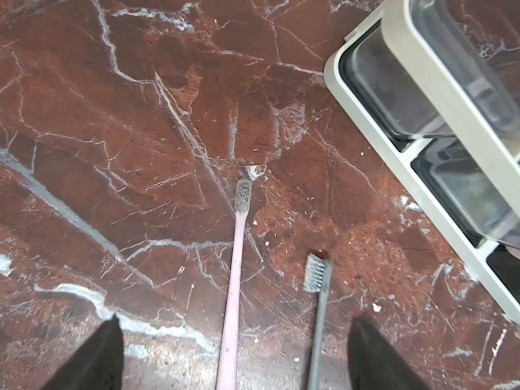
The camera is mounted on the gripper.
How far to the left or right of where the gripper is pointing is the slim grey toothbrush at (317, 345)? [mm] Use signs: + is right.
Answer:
56
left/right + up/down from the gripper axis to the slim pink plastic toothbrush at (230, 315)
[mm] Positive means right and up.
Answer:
-2, -100
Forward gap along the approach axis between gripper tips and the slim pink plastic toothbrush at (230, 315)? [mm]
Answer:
84
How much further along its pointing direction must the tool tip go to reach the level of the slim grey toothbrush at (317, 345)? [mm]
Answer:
76
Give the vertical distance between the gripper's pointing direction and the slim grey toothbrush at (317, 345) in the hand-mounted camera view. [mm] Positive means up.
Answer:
-117
